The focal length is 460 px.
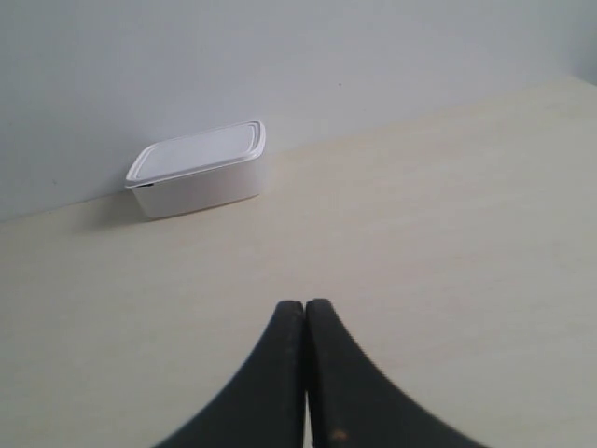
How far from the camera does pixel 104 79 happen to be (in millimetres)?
637

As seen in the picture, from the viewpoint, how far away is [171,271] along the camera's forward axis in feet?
1.671

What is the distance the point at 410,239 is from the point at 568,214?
0.476 feet

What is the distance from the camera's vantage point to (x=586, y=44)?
66.2 cm

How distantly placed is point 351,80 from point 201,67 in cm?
21.1

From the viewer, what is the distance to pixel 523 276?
38.0 cm

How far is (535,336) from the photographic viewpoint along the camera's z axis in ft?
1.080

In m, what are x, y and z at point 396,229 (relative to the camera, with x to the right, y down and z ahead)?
(0.103, 0.023, 0.475)

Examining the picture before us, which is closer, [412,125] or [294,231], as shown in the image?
[294,231]

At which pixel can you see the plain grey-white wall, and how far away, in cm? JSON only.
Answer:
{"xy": [281, 65], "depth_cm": 64.2}

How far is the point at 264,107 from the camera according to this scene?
2.214 ft

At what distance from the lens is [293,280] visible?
1.459 feet

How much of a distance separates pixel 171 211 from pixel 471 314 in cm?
40.4

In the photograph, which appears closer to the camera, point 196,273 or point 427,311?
point 427,311

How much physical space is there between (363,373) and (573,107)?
26.08 inches

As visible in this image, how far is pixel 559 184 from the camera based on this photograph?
0.477 metres

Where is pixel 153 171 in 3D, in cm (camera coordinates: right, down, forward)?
(-18.9, -4.6, 60.5)

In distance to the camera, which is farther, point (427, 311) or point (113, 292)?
point (113, 292)

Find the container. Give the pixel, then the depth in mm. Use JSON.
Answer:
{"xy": [198, 170], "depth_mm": 580}
